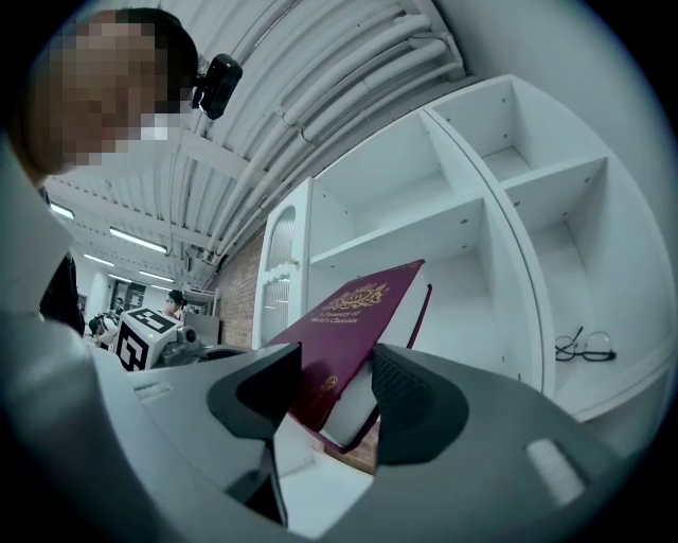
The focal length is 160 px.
the book located at (355, 329) z distance from camera: 11.1 centimetres.
point (239, 281) distance from viewpoint: 178.3 centimetres.
farther target (point (389, 308), point (412, 211)): Point (412, 211).
point (211, 257) observed depth: 248.0 centimetres.
